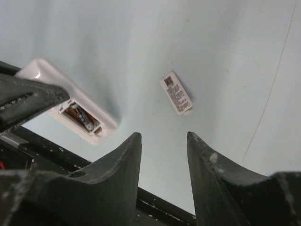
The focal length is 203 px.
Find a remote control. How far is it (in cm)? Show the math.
Pixel: (77, 92)
Edge pixels: (52, 117), (79, 86)
Apparent size = √((79 - 52)² + (117 - 86)²) = 41 px
Real size ≈ 4.8 cm
Distance = focal length · real size / apparent size = 203 · 4.8 / 41 = 23.8 cm
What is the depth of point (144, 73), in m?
0.29
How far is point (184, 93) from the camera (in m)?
0.27
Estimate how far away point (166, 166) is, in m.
0.28
